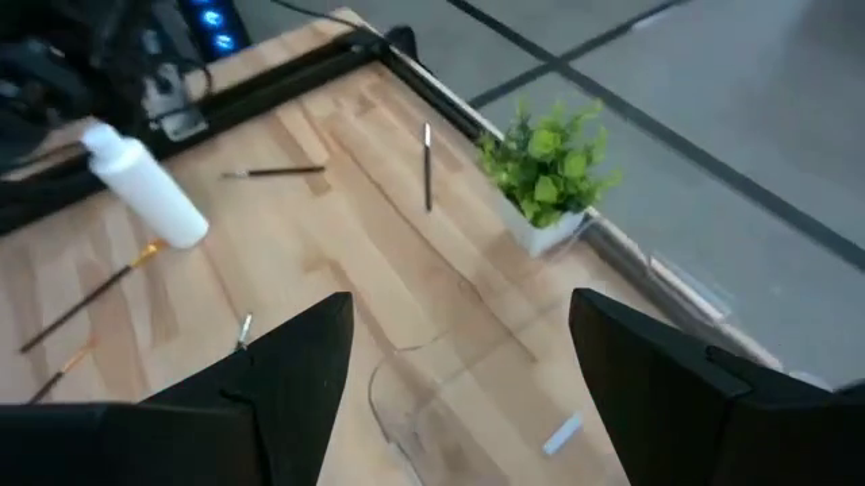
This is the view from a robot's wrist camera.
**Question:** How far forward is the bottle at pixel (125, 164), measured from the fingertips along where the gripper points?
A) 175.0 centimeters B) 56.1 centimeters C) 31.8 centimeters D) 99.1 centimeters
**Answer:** C)

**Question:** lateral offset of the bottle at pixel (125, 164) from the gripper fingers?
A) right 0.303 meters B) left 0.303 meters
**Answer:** B)

